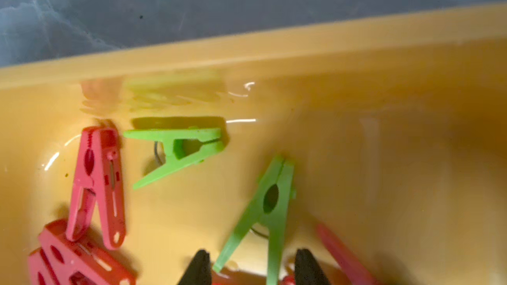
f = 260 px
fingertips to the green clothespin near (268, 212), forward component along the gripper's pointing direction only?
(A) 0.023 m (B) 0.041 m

(A) 0.023 m

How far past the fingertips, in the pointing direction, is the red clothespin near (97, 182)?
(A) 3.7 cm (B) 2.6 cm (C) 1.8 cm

(A) 3.7 cm

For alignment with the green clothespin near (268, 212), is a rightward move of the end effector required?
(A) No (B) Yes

(B) Yes

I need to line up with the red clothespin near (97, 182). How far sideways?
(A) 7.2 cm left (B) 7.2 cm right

(A) 7.2 cm left

